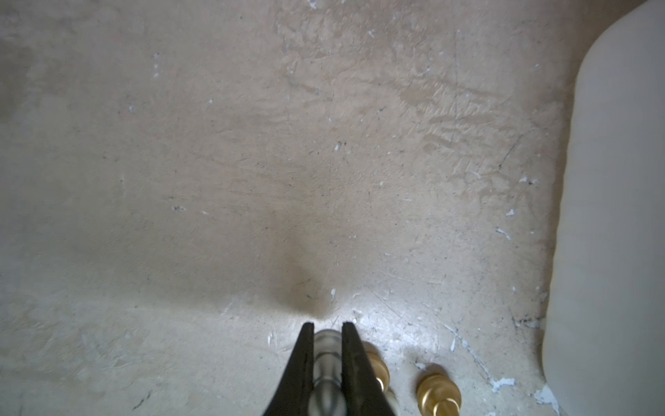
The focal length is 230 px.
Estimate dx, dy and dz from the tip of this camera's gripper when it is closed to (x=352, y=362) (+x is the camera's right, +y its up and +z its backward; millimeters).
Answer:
(7, 4, 23)

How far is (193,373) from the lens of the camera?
12.9cm

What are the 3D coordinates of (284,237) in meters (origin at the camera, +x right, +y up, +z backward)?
(-0.025, -0.017, -0.130)

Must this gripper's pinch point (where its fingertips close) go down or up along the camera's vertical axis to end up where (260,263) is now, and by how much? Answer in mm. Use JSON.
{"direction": "up", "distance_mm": 20}

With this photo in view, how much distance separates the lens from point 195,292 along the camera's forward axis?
12.7 cm

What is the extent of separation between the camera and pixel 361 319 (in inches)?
5.32

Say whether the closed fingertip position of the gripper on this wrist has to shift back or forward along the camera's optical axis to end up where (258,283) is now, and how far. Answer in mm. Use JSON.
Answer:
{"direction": "forward", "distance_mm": 35}

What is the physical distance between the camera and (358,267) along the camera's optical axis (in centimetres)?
13.4

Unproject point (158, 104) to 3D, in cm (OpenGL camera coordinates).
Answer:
(-9.0, 4.9, -12.2)

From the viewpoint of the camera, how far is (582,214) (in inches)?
4.81

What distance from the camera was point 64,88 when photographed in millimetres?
118

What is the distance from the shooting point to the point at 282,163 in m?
0.128

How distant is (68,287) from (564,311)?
10.46 inches

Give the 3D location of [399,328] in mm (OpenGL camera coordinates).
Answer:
(41, -68, -137)

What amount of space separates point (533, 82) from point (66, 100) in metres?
0.257

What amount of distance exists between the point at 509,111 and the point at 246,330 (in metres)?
0.193

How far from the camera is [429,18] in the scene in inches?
5.20

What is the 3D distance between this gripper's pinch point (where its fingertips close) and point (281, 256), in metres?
0.050

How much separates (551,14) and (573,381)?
19.1 centimetres

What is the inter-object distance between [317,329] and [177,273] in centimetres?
8.2

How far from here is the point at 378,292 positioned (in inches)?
5.33

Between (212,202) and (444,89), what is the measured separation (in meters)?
0.143
